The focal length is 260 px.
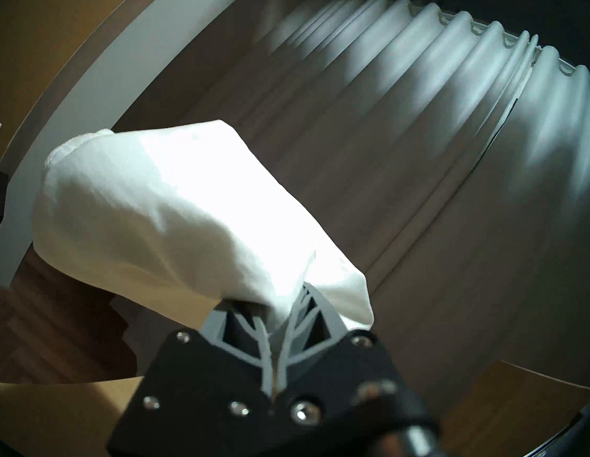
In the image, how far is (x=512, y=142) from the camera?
0.997 metres

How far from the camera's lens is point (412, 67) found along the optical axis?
4.132 ft

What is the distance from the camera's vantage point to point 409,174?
1.086 m

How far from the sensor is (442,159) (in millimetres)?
1055

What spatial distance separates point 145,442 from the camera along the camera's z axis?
4.4cm

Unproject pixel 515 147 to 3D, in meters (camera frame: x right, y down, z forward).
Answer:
(0.974, -0.345, 0.989)

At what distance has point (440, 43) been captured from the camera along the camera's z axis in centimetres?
126.0

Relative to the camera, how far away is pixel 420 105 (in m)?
1.184

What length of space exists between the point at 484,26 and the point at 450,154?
1.083 m

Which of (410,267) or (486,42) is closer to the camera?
(410,267)

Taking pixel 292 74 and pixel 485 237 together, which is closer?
pixel 485 237

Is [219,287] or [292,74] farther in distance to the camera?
[292,74]

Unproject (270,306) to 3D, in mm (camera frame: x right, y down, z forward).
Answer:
(-10, 31, 102)

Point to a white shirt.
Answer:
[167, 217]

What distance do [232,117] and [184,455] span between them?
5.460 feet

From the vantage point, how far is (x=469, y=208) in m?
0.983

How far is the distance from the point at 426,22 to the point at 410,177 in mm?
1119

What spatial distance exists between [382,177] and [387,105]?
41.9 cm
